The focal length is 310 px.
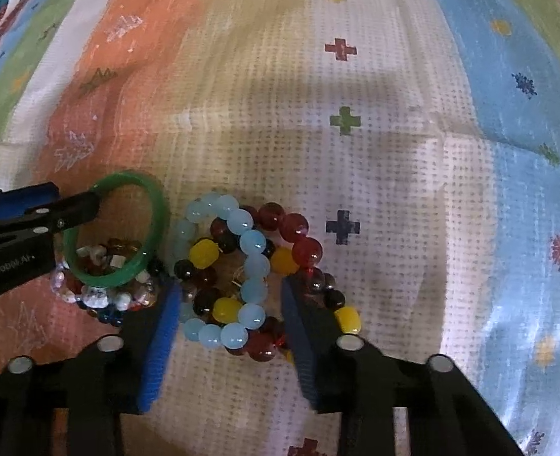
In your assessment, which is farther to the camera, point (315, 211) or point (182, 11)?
point (182, 11)

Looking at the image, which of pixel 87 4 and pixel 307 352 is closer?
pixel 307 352

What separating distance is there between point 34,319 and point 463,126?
11.52 inches

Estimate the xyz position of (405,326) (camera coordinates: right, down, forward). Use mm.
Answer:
(59, 45, 131)

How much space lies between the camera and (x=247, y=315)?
0.129 metres

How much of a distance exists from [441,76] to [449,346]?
0.152m

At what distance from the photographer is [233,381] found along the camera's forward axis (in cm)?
13.8

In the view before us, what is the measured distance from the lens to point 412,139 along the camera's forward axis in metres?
0.150

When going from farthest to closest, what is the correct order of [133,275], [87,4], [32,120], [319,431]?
[87,4]
[32,120]
[133,275]
[319,431]

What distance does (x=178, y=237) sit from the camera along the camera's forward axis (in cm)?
15.7

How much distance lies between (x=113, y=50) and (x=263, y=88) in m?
0.152

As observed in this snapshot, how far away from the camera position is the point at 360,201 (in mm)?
148

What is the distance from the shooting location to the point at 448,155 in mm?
145

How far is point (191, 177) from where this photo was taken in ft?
0.547

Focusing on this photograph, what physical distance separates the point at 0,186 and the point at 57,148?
77mm

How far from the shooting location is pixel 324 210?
150mm

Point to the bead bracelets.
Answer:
(236, 265)

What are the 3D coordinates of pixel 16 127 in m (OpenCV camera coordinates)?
(-0.243, -0.093, 0.201)
